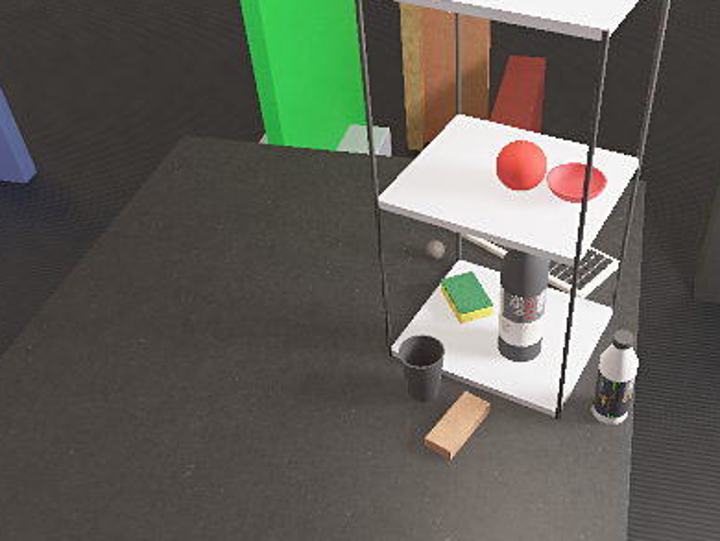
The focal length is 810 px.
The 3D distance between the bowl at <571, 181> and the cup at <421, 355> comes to 37 cm.
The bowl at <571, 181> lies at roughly 118 cm from the camera.
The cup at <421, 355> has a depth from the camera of 133 cm.
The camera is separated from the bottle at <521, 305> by 126 cm.
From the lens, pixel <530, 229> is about 111 cm away.
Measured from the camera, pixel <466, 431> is 124 cm away.
